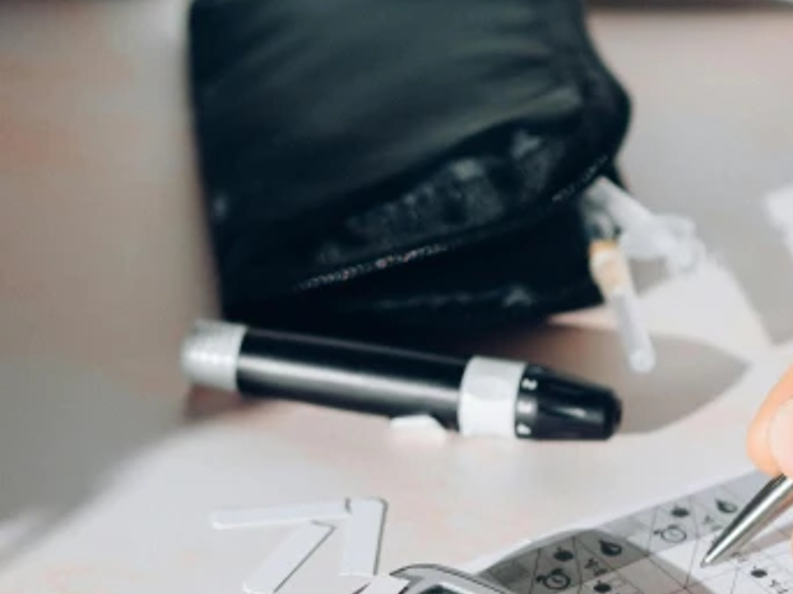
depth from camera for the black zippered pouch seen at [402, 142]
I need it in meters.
about 0.781 m
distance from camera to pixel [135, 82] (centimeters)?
about 92.8 cm
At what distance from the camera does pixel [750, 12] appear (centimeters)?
about 101.9 cm
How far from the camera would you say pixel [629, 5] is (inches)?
about 40.1 in
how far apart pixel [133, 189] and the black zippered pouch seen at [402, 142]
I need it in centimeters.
about 10.9 cm
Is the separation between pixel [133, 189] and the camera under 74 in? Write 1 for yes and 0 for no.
1
